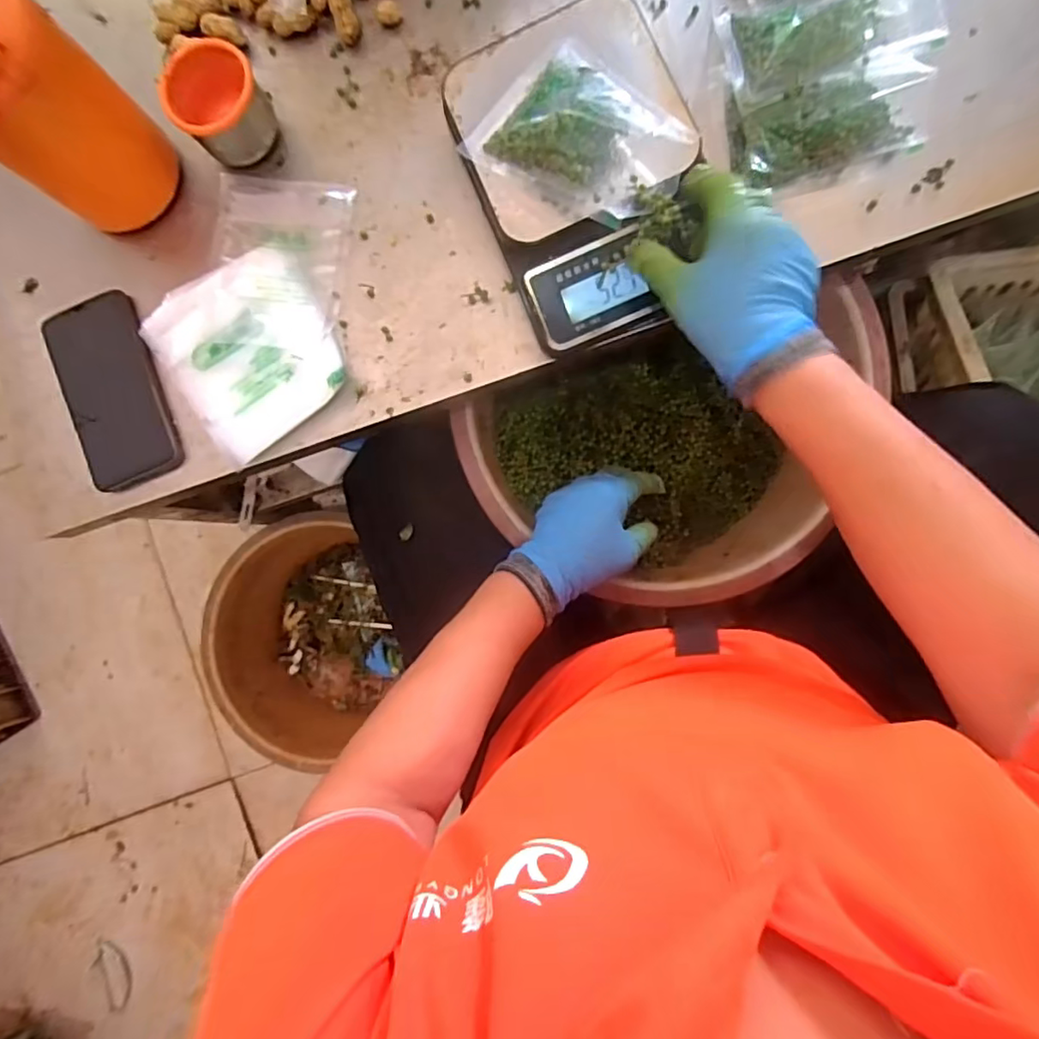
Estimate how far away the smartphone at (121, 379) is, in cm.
47.7
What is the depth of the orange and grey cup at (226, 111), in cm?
45.8
